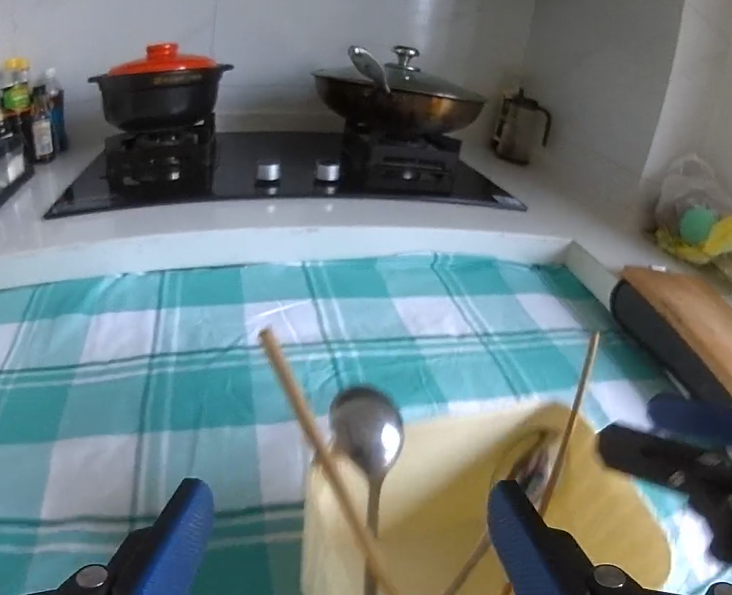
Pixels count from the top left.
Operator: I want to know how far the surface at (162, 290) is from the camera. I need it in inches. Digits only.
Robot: 18.7
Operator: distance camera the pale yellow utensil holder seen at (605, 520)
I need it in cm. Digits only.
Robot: 19.4
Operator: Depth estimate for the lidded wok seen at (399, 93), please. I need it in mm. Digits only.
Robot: 634
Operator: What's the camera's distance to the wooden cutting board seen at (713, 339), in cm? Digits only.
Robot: 43.1
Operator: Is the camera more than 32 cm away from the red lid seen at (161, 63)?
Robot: yes
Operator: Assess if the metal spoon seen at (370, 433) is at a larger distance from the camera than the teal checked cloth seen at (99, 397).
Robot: no
